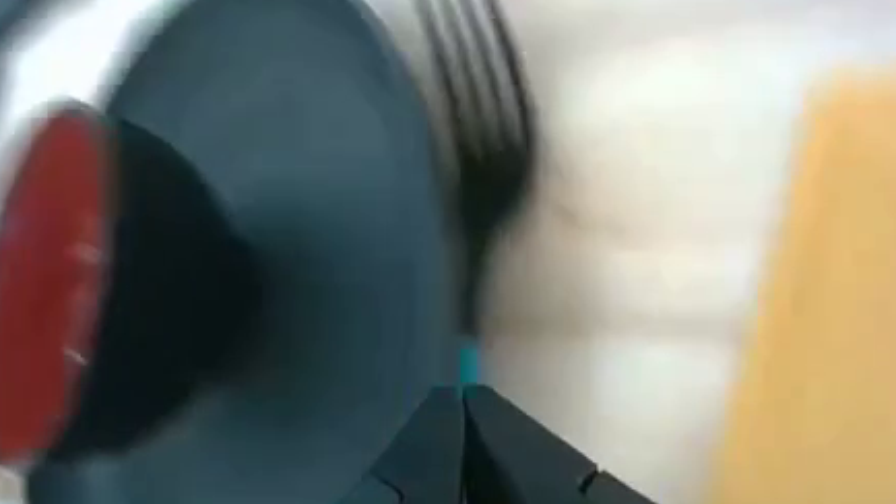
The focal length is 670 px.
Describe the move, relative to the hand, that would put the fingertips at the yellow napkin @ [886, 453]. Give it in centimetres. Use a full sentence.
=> The arm brings its fingertips to the yellow napkin @ [886, 453] by translating the gripper 6.3cm to the right, 0.1cm down and 1.1cm back.
